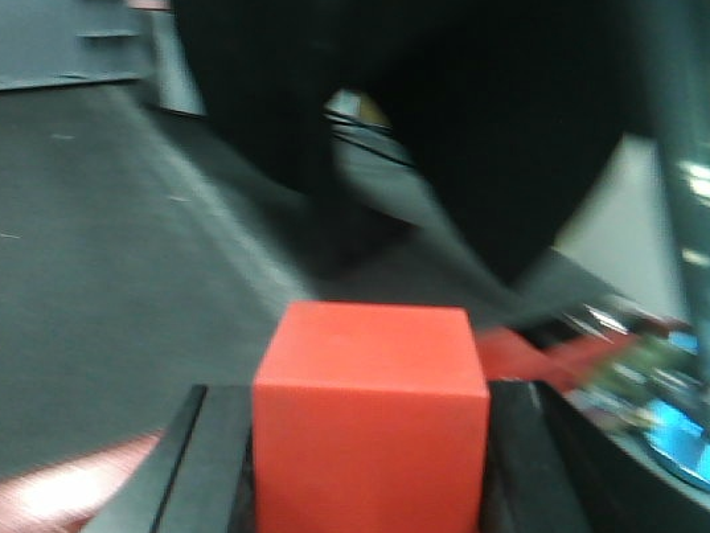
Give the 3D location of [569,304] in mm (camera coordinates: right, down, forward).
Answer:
(216, 39, 662)

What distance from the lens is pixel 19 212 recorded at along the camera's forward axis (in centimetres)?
64.1

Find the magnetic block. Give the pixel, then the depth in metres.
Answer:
(372, 463), 0.092 metres

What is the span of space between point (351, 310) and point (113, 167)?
701mm

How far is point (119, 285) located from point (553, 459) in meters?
0.521

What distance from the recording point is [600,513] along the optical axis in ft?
0.250

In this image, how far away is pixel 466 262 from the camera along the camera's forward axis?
0.652 meters

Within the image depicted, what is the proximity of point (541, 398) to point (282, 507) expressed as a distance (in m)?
0.041

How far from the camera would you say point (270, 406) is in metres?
0.090

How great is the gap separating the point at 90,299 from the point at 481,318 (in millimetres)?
336

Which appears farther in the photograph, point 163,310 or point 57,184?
point 57,184

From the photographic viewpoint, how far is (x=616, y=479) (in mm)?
82

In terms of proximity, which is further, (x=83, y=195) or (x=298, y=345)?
(x=83, y=195)

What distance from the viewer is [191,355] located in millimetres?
488

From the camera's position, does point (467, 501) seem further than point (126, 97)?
No

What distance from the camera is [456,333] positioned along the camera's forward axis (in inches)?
4.20

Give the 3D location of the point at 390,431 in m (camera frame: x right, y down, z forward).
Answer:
(0.005, 0.023, 0.091)

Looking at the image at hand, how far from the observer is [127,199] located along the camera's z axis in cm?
68.8
